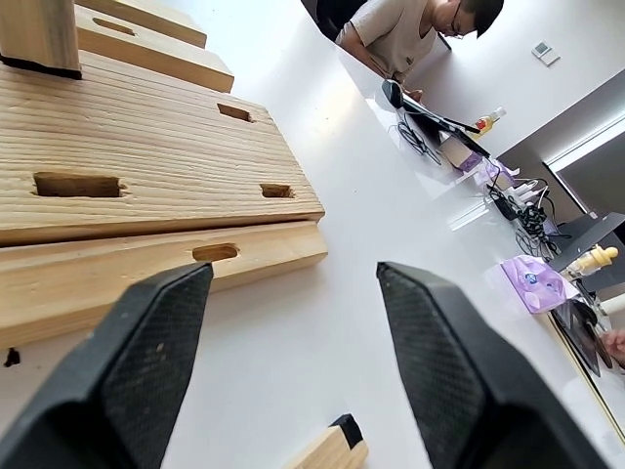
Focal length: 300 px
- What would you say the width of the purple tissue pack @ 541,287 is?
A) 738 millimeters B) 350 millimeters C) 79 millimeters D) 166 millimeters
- C
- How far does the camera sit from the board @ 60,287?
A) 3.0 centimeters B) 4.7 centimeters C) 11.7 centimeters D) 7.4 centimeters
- C
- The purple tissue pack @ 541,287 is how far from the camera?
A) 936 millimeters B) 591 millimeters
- B
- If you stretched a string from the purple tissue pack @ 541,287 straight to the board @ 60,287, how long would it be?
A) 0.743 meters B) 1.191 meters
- A
